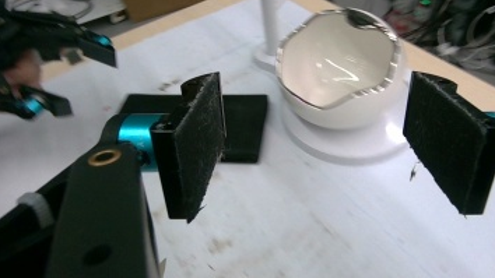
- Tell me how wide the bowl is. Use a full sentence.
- The bowl measures 125 mm across.
